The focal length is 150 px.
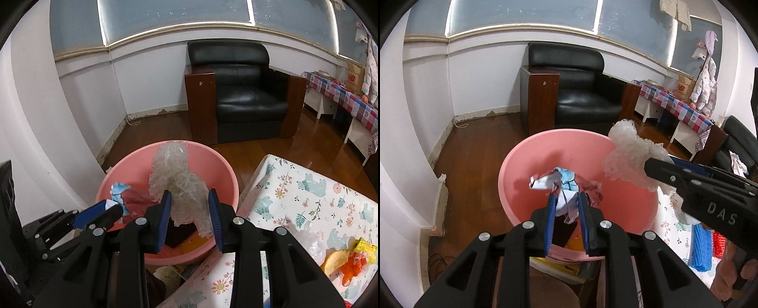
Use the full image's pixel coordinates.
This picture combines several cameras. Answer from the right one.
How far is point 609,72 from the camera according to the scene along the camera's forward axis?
5.175 ft

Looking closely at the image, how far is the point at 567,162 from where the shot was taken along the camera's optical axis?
309 millimetres

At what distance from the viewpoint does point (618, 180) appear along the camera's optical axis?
27.0 cm

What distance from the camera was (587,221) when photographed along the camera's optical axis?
84mm

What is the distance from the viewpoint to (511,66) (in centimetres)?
117.8

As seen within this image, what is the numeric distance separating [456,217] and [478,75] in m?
1.329

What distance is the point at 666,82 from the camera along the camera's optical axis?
1.895 m

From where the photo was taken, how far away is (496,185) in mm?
772

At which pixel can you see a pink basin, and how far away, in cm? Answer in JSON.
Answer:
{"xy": [531, 166], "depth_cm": 25.3}

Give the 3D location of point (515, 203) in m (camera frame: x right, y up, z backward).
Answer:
(-0.076, -0.062, -0.197)

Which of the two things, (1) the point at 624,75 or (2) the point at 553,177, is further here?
(1) the point at 624,75

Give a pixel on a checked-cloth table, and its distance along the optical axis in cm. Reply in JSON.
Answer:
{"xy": [675, 102], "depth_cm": 125.9}

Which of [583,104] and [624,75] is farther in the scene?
[624,75]

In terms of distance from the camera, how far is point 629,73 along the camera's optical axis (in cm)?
166.7

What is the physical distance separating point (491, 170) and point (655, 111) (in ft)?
7.139

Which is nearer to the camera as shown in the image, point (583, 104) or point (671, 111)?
point (583, 104)

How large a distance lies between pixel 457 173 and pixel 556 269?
34.77 inches

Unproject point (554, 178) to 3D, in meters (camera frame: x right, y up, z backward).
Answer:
(-0.014, -0.018, -0.143)

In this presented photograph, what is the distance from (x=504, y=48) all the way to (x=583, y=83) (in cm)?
88.9
